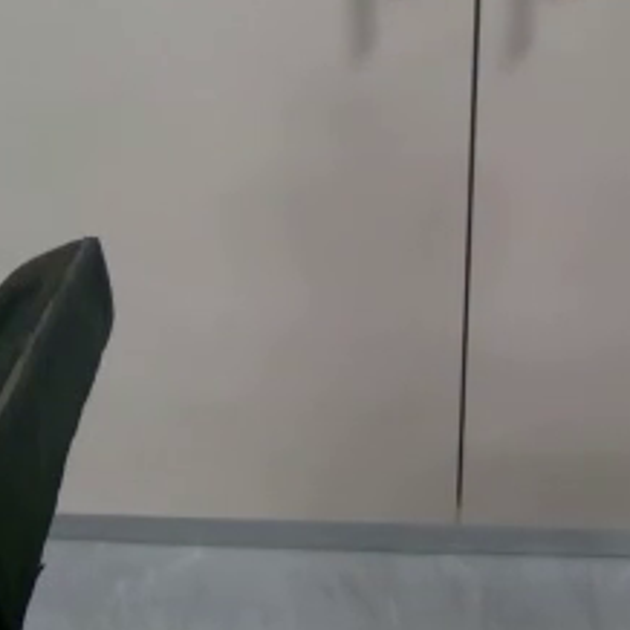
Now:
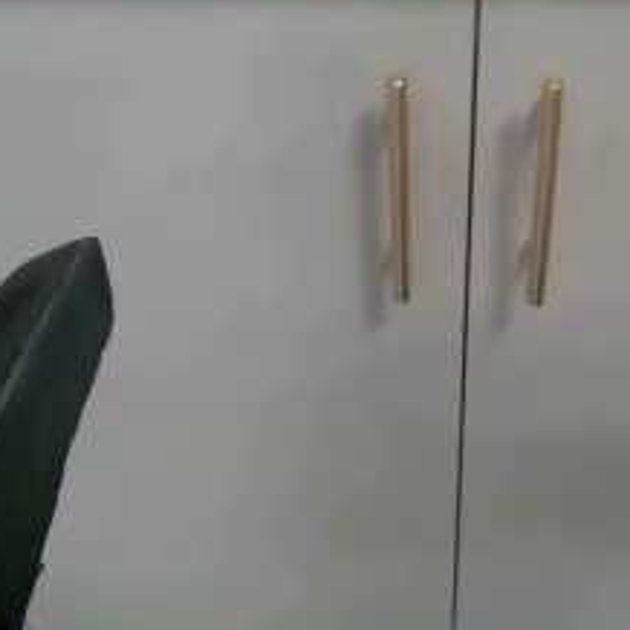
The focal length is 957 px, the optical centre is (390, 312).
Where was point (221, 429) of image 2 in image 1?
[179, 211]
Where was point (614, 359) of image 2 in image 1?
out of view
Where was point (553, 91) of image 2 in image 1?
out of view
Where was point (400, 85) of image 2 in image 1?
out of view
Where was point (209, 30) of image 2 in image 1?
out of view
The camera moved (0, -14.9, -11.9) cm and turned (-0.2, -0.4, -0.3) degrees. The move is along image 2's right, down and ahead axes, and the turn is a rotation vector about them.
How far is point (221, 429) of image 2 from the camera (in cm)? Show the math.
Match in image 1: (179, 211)
Lens distortion: small
Without the rotation = (179, 211) rotated by (0.2, 0.4, 0.3) degrees = (186, 207)
Parallax in y = 207 − 429 = -222 px
Pixels from centre = 207 − 312 = -105 px
Depth = (focal length × move down − pixels from centre × move ahead) / parallax = (957 × (-14.9) − (-105) × (-11.9)) / (-222) = (-14259.3 − 1249.5) / (-222) = -15508.8 / (-222) = 69.9 cm
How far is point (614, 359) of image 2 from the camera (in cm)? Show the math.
Match in image 1: out of view, so can't triangulate
Depth by eye ≈ 63.6 cm
